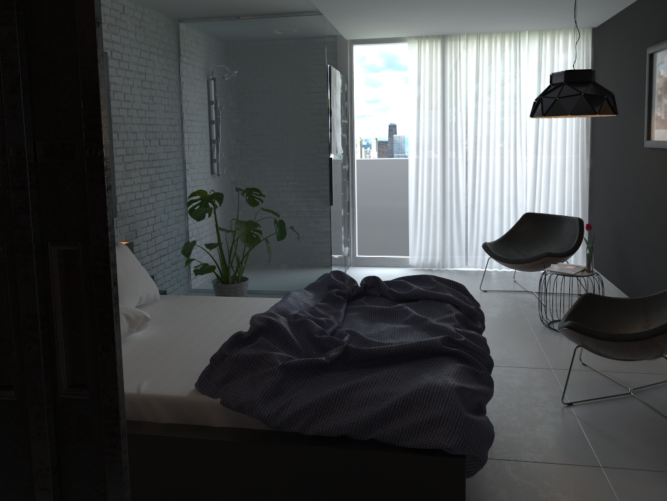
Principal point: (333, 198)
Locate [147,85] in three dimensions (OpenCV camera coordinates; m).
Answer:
(-1.54, -0.94, 4.76)

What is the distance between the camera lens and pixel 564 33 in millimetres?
5794

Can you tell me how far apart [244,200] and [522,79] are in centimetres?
310

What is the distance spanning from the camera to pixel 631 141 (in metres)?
4.66

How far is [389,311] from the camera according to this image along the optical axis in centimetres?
294

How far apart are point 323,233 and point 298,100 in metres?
1.23

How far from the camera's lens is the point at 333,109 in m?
5.34

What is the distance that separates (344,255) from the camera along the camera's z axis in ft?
20.0

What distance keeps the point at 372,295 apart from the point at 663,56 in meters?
2.67

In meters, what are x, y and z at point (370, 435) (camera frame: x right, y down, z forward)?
(0.14, 0.86, 2.09)

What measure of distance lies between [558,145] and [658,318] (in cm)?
298

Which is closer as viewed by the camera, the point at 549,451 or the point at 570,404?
the point at 549,451

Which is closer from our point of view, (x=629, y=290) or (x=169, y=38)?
(x=629, y=290)

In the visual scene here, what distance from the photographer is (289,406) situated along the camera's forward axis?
218 centimetres

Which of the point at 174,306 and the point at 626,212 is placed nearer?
the point at 174,306

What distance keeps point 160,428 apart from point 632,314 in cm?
273

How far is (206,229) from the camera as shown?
18.0 feet

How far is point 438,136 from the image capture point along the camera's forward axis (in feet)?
20.2

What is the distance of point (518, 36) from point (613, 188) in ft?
6.06

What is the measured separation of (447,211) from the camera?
623cm

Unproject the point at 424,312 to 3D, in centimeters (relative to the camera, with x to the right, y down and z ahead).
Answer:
(47, 58, 295)

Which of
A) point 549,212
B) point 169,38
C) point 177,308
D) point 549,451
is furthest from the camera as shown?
point 549,212

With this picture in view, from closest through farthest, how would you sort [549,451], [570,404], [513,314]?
[549,451], [570,404], [513,314]
